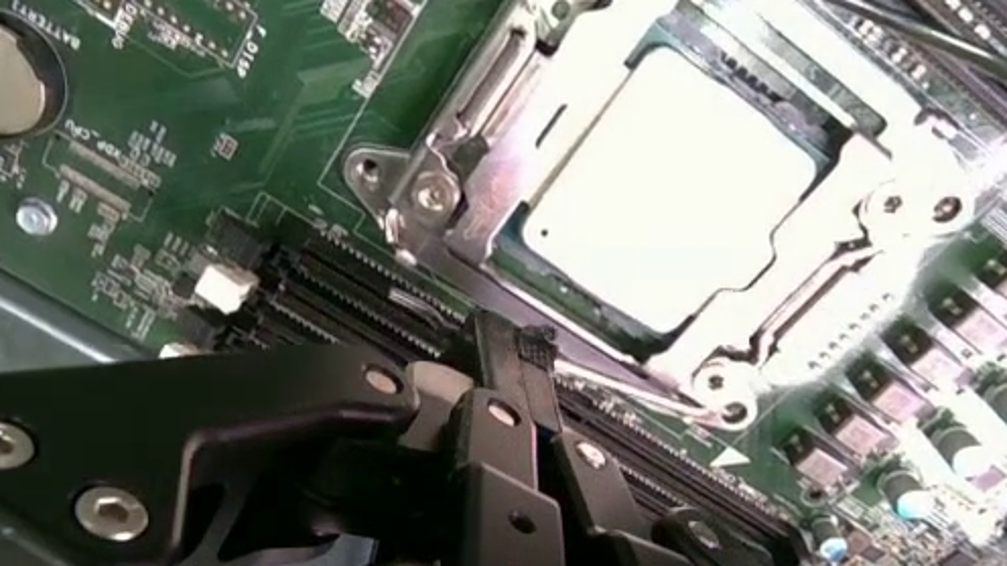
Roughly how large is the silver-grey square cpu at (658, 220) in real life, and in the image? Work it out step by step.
True span ≈ 4.1 cm
Endpoints: (603, 296), (745, 104)
Span in pixels = sqrt((745 - 603)^2 + (296 - 104)^2) = 239 px
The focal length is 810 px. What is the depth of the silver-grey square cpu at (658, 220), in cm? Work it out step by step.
Depth = focal length * true span / span in pixels = 810 * 4.1 / 239 = 13.9 cm
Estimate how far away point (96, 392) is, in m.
0.084
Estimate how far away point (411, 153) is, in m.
0.150
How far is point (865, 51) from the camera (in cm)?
13.6
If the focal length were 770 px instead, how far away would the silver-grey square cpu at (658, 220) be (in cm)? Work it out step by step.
Depth = focal length * true span / span in pixels = 770 * 4.1 / 239 = 13.2 cm
